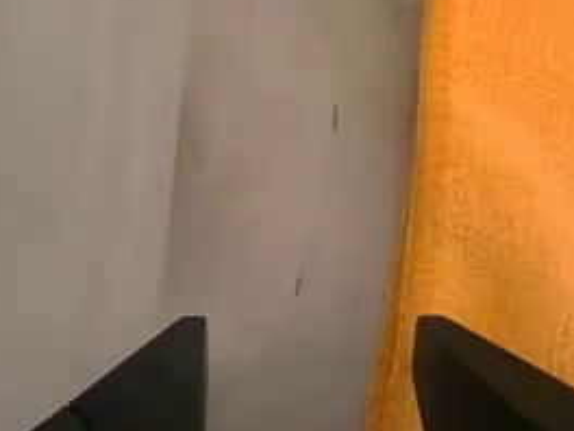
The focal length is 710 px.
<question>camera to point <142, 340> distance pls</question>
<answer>Approximately 0.125 meters</answer>
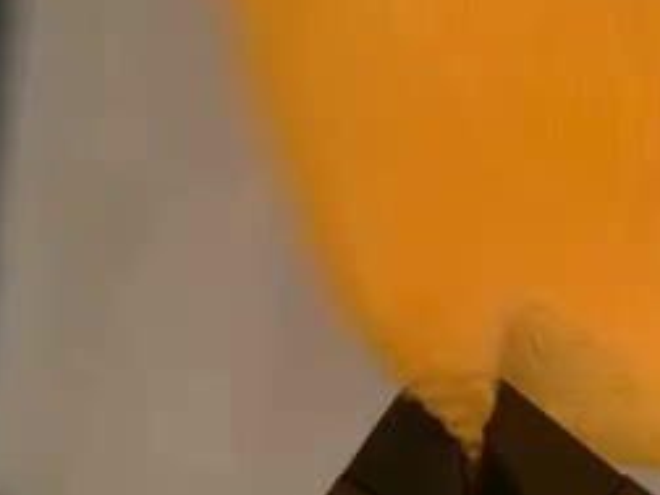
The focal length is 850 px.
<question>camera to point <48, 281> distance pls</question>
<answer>Approximately 0.304 meters</answer>
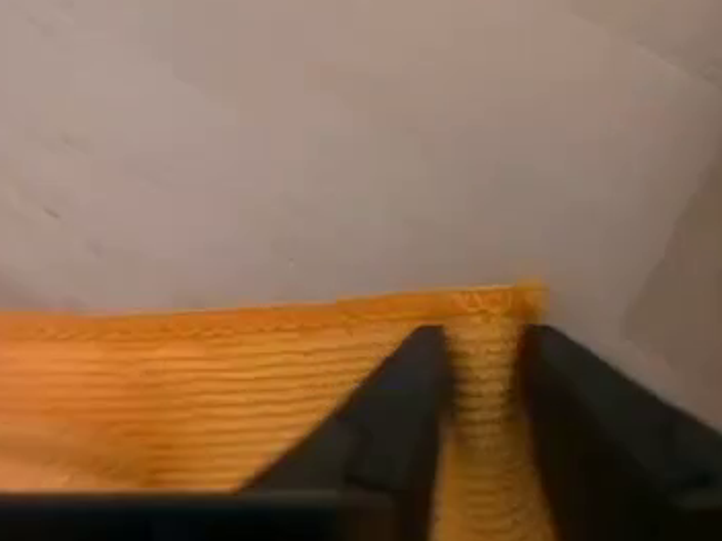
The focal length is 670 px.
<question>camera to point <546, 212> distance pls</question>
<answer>Approximately 0.108 meters</answer>
